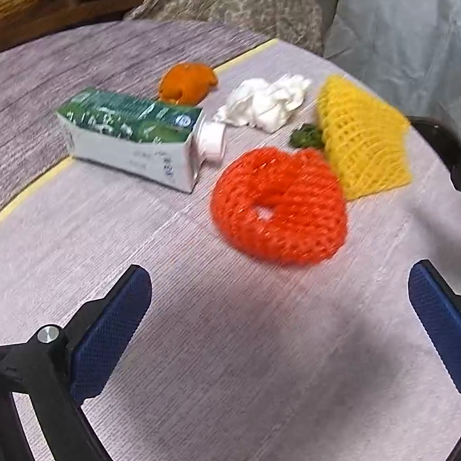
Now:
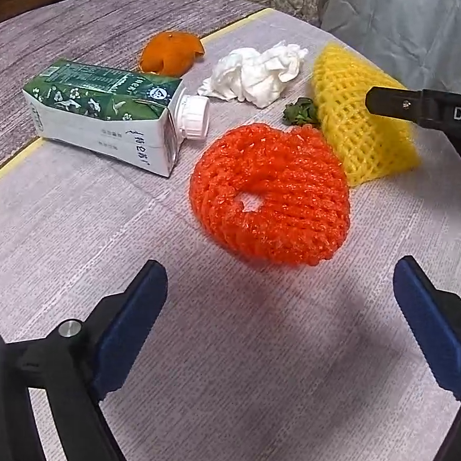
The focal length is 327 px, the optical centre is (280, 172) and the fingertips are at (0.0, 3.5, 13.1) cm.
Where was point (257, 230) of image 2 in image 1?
[269, 233]
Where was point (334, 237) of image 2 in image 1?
[333, 239]
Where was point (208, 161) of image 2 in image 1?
[228, 178]
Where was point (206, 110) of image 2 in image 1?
[224, 135]
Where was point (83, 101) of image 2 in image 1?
[116, 125]
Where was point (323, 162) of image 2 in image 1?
[323, 178]
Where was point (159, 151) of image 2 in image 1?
[184, 170]
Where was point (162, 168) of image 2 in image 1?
[185, 185]
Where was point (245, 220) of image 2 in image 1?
[260, 225]
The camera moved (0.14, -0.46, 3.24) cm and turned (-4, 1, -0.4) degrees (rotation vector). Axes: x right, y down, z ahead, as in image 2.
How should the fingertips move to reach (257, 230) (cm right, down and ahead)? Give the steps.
In image 1: (269, 233)
Lens distortion: small
Corrected for the turn = (269, 233) rotated by (4, -1, 0.4) degrees = (263, 210)
Disparity in y = 210 − 230 = -20 px
Pixels from centre = 210 − 172 = 38 px
Depth = (focal length × move down − pixels from centre × move ahead) / disparity = (327 × (-0.46) − 38 × 3.24) / (-20) = (-150.42 − 123.12) / (-20) = -273.54 / (-20) = 13.7 cm
Right of the camera = (x − centre x) × depth / focal length = (257 − 280) × 13.7 / 327 = -1.0 cm
Down from the camera = (y − centre y) × depth / focal length = (230 − 172) × 13.7 / 327 = 2.4 cm
Offset = (right, down, depth) − fingertips = (-1.0, 2.4, 13.7) − (0.0, 3.5, 13.1) = (-1.0, -1.1, 0.6) cm
Between the fingers? maybe
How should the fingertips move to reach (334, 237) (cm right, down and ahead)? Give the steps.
In image 1: (333, 239)
Lens distortion: small
Corrected for the turn = (333, 239) rotated by (4, -1, 0.4) degrees = (326, 216)
Disparity in y = 216 − 237 = -21 px
Pixels from centre = 216 − 172 = 44 px
Depth = (focal length × move down − pixels from centre × move ahead) / disparity = (327 × (-0.46) − 44 × 3.24) / (-21) = (-150.42 − 142.56) / (-21) = -292.98 / (-21) = 14.0 cm
Right of the camera = (x − centre x) × depth / focal length = (334 − 280) × 14.0 / 327 = 2.3 cm
Down from the camera = (y − centre y) × depth / focal length = (237 − 172) × 14.0 / 327 = 2.8 cm
Offset = (right, down, depth) − fingertips = (2.3, 2.8, 14.0) − (0.0, 3.5, 13.1) = (2.3, -0.7, 0.9) cm
Between the fingers? maybe
